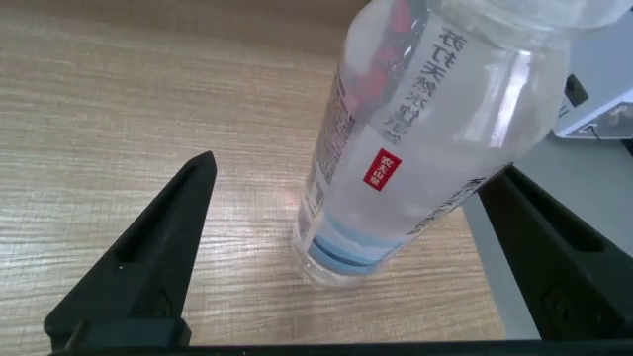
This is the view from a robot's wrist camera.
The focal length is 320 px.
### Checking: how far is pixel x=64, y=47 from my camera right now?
20.3 cm, roughly.

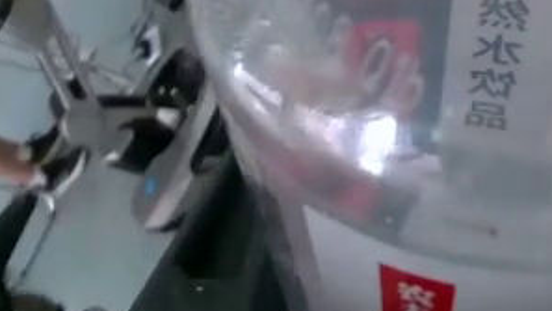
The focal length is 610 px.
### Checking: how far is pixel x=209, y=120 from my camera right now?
164.6 cm, roughly.

